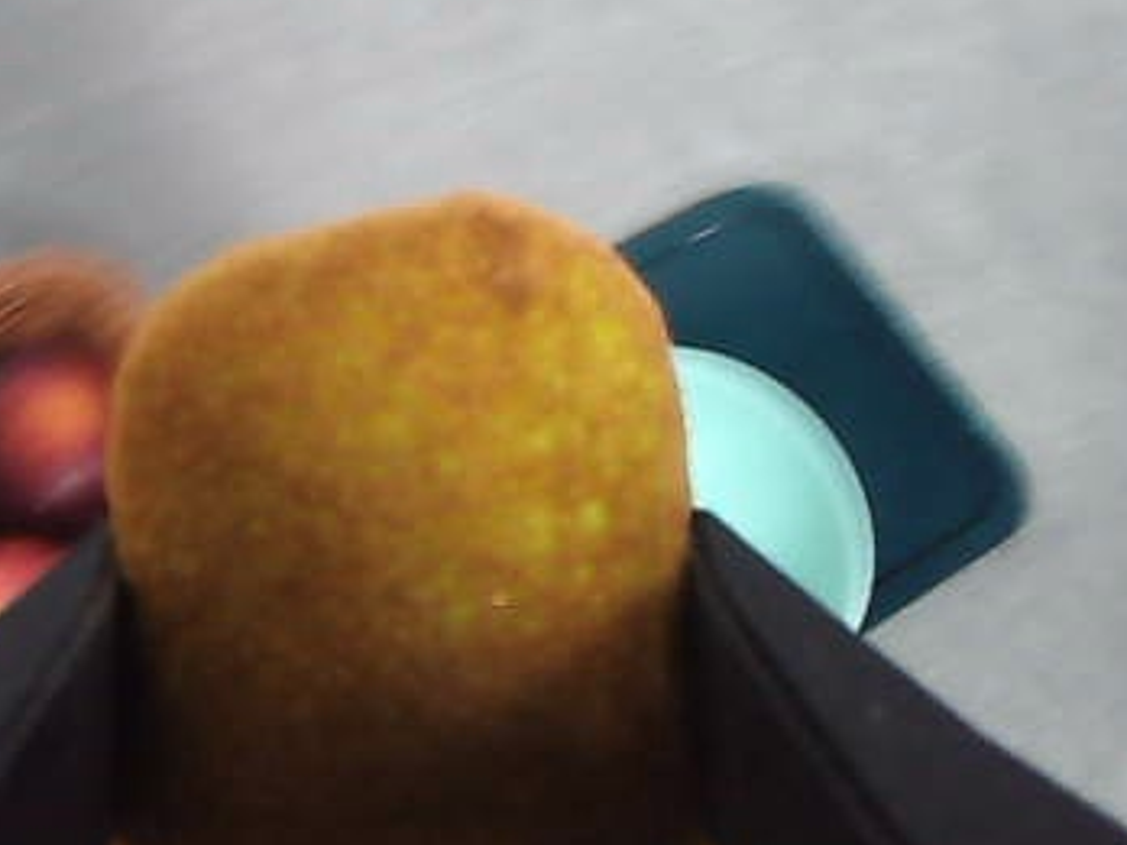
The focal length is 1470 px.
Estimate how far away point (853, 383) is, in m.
0.56
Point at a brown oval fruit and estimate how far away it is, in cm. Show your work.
Position in the image: (399, 490)
Opposite edges: (133, 599), (677, 585)
Apparent span = sqrt((677 - 133)^2 + (599 - 585)^2) = 544 px
Real span: about 4.0 cm
Depth = focal length * real span / apparent span = 1470 * 4.0 / 544 = 10.8 cm
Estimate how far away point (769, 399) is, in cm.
49.2
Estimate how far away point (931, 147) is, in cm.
62.2
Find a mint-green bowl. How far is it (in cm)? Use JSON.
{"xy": [772, 474], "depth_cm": 49.5}
